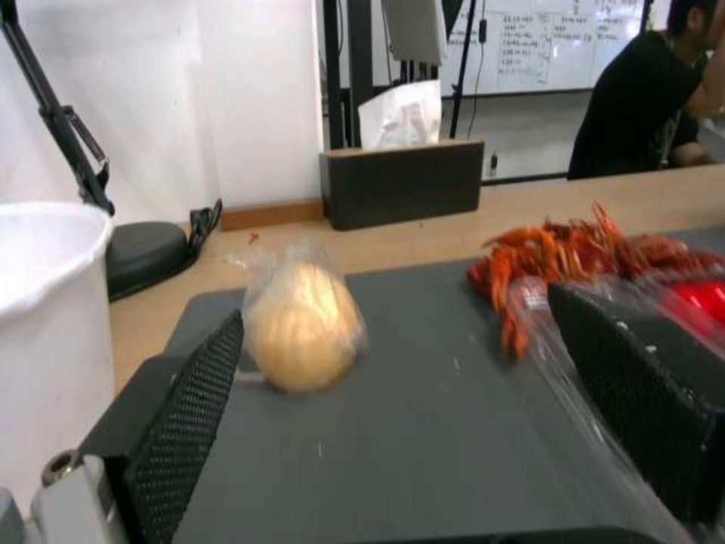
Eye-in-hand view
1. What distance is point (547, 41) from the camera at? Give it in centimeters. Just the number.
242.6
2. What distance is point (461, 259) from the camera at? Give it in centimeters. Just the number.
39.9
3. What distance is point (413, 29) from the camera at? Give it in centimeters. Just the number.
118.9
4. What distance is point (716, 132) from the camera at? Give it in centimeters. Just the number.
136.8
5. What distance is point (236, 58) from the camera at? Give it in centimeters. Just the number.
49.1
